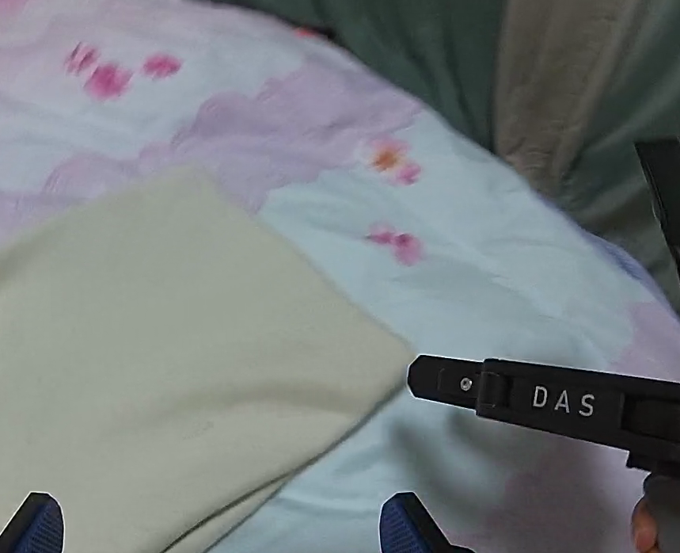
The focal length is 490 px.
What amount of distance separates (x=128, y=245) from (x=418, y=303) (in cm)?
20.0

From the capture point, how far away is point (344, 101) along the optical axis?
446 millimetres

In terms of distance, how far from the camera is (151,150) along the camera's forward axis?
0.373 metres

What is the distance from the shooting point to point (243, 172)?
0.381m

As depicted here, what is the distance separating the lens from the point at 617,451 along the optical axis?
0.301 metres

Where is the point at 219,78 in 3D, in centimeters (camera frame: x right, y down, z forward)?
(-9.9, -18.6, 41.4)

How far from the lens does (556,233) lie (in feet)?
1.304

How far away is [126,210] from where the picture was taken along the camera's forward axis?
328 mm

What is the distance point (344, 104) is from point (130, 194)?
21.7 cm

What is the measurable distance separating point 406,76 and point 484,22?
0.295 meters

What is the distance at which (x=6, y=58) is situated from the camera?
1.297 feet

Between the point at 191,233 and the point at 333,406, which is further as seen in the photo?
the point at 191,233

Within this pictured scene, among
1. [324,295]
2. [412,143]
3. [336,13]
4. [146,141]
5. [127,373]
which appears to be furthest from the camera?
[336,13]

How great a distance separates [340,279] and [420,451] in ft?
0.402

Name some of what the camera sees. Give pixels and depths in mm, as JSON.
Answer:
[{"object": "flowered bedspread", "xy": [425, 276], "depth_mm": 345}]

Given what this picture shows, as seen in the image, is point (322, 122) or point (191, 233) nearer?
point (191, 233)

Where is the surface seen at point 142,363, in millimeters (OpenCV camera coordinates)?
(-116, 50, 268)

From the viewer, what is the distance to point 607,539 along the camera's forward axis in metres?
0.267
